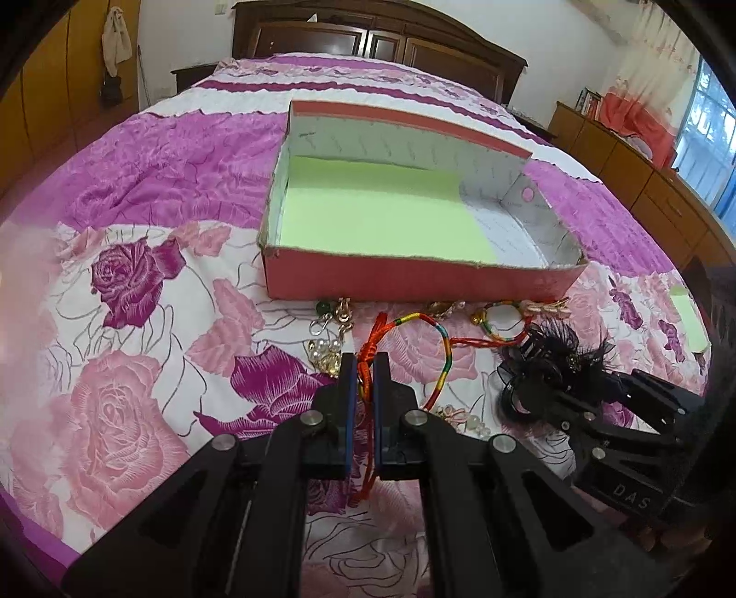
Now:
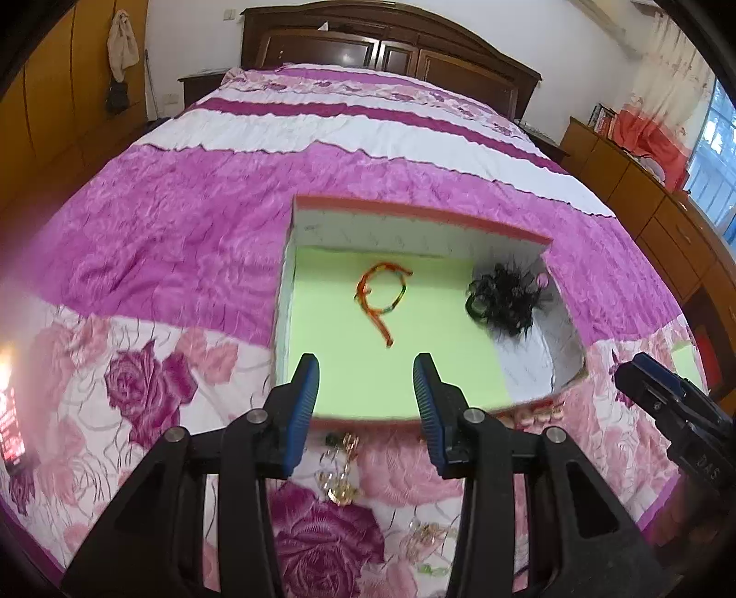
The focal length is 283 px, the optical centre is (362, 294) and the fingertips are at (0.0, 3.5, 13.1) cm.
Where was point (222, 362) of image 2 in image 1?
[213, 240]
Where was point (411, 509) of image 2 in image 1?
[419, 387]
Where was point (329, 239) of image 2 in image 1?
[321, 148]
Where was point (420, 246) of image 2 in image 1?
[406, 155]
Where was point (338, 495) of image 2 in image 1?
[330, 365]
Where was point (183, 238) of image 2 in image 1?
[185, 159]
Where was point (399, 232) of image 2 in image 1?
[386, 139]
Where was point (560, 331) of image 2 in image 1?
[552, 236]
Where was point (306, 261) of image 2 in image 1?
[300, 169]
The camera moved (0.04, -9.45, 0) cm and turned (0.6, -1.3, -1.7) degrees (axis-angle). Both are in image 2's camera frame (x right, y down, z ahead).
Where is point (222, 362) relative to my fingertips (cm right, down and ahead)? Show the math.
Same point in image 1: (213, 240)
Lens distortion: too large to triangulate
Depth ≈ 19.5 cm
Right of the camera ≈ -10.9 cm
Down from the camera ≈ 5.3 cm
From the fingertips = (right, down, depth) - fingertips = (-10.9, 5.3, 19.5) - (0.0, 3.5, 13.1) = (-10.9, 1.8, 6.4) cm
If I closed now, would that point be between the fingertips? no
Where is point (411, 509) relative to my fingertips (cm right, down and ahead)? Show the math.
Same point in image 1: (419, 387)
Lens distortion: too large to triangulate
Depth ≈ 15.3 cm
Right of the camera ≈ 3.4 cm
Down from the camera ≈ 15.1 cm
From the fingertips = (right, down, depth) - fingertips = (3.4, 15.1, 15.3) - (0.0, 3.5, 13.1) = (3.4, 11.6, 2.2) cm
If I closed now, would that point be between the fingertips? no
